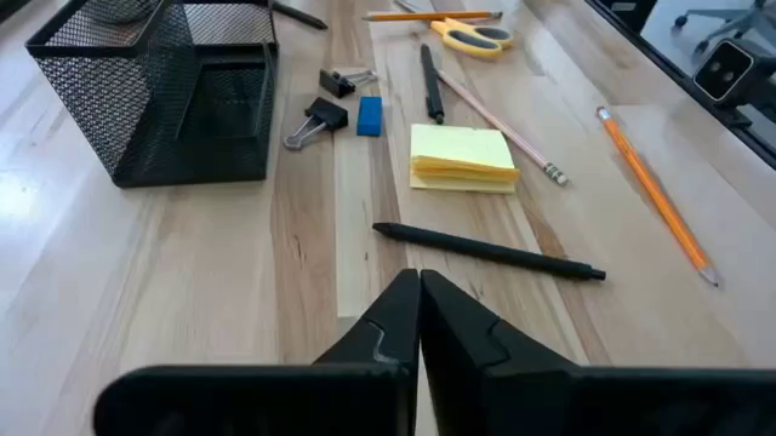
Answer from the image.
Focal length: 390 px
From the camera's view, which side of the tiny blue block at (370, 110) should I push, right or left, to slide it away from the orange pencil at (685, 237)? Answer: right
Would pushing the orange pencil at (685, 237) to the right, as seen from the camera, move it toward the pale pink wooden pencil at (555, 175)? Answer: no
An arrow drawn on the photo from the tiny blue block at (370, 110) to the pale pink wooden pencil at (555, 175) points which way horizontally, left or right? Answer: right
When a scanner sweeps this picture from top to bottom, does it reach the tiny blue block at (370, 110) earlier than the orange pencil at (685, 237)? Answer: yes
